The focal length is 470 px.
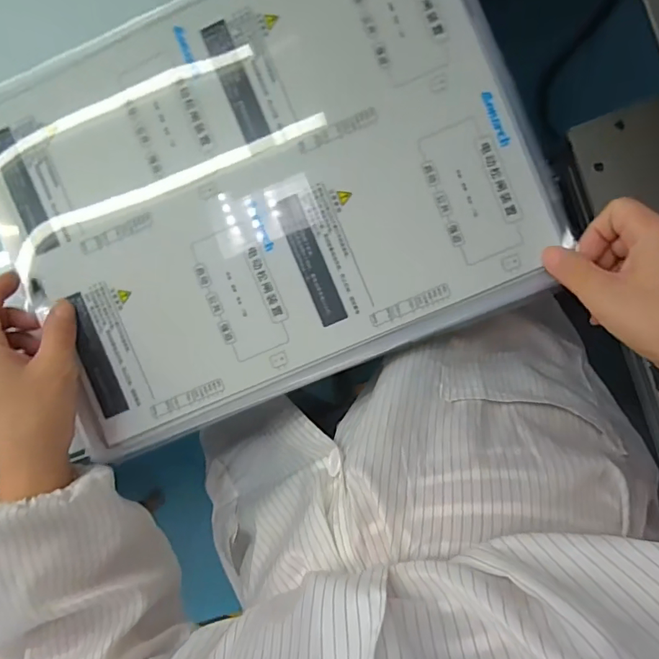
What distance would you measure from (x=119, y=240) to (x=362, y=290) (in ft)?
0.61

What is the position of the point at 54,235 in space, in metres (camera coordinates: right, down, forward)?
(-0.208, -0.071, 0.368)

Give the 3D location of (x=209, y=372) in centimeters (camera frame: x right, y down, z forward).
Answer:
(-9.0, 3.3, 36.0)

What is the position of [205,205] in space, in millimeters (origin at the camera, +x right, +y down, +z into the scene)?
(-90, -91, 353)

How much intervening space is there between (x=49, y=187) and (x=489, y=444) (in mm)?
369

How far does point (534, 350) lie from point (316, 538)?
9.85 inches

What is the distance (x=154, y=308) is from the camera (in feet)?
1.19

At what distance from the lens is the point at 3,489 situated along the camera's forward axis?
305 millimetres

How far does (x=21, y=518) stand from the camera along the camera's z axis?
0.28 meters

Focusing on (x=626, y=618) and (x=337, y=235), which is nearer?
(x=626, y=618)

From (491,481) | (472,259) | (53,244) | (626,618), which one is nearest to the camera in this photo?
(626,618)

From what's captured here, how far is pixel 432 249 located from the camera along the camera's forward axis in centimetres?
34.0

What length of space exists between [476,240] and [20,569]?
35.8cm

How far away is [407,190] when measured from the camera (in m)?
0.34

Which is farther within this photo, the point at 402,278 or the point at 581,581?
the point at 402,278

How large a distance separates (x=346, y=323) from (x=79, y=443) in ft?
0.76

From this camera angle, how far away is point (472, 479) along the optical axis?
10.44 inches

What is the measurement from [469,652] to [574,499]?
122mm

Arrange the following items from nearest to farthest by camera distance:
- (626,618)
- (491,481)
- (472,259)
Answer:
1. (626,618)
2. (491,481)
3. (472,259)

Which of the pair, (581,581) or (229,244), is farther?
(229,244)

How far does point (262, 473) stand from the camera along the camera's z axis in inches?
16.64

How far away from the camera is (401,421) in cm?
30.9

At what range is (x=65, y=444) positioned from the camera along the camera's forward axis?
327mm
